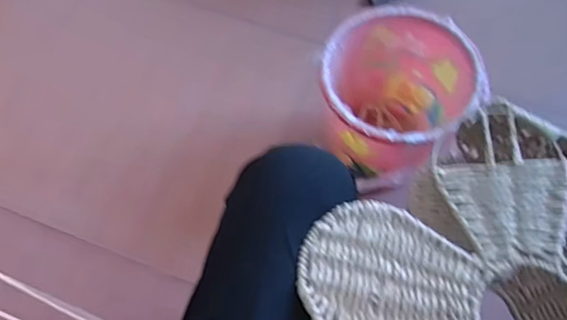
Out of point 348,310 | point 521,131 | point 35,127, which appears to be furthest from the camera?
point 35,127

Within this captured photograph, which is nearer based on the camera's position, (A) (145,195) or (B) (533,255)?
(B) (533,255)

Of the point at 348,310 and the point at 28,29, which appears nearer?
the point at 348,310

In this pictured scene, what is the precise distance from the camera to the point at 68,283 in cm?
89.9

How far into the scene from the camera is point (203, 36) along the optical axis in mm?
1041

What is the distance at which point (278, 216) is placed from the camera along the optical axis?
1.290 feet

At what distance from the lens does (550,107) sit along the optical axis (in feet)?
3.507

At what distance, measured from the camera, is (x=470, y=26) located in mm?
1278

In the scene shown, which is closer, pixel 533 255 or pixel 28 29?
pixel 533 255

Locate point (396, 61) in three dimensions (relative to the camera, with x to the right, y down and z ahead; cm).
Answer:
(19.9, -17.3, 82.1)

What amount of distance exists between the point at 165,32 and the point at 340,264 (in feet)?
2.731

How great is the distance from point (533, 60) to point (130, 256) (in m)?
1.026

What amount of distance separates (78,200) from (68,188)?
0.112ft

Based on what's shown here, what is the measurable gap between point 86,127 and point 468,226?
2.806 feet

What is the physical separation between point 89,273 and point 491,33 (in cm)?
112.8

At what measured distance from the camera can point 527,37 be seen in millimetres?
1144

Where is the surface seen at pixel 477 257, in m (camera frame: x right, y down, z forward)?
(0.155, 0.078, 0.371)

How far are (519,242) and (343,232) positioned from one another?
0.140 metres

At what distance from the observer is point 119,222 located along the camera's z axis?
3.154 feet

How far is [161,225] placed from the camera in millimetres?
965

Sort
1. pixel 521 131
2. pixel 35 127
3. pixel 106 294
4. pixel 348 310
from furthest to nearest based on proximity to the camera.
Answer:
pixel 35 127 → pixel 106 294 → pixel 521 131 → pixel 348 310

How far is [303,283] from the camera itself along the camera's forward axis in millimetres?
368

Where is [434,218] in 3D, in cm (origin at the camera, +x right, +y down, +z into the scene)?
(16.4, 6.3, 50.5)
